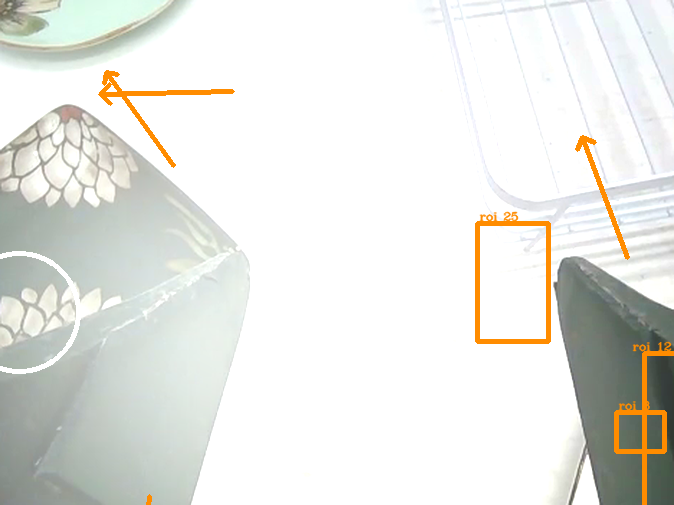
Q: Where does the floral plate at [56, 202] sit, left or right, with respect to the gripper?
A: left
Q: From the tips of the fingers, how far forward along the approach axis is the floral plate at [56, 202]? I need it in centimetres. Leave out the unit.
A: 14.3
